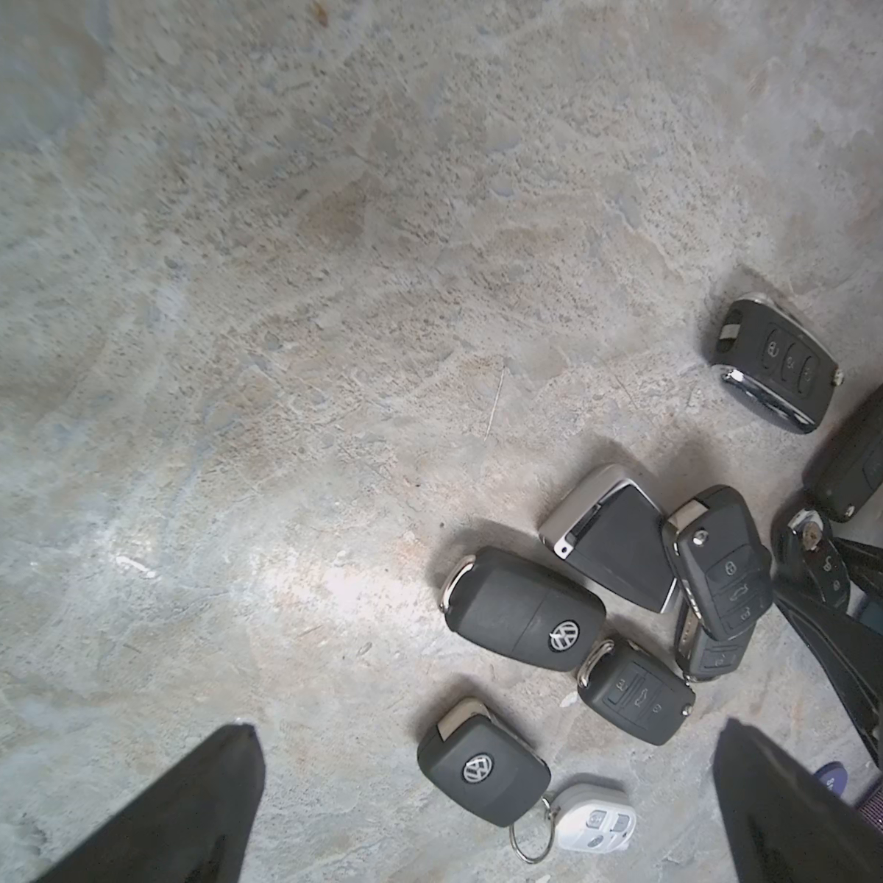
Work out how far the car key @ x=511, y=605 is from the camera's viewpoint.
1: 7 inches
2: 3 inches
3: 2 inches
1
Let me know whether the car key @ x=511, y=605 exceeds 0.6 inches in width.
1: Yes
2: No
1
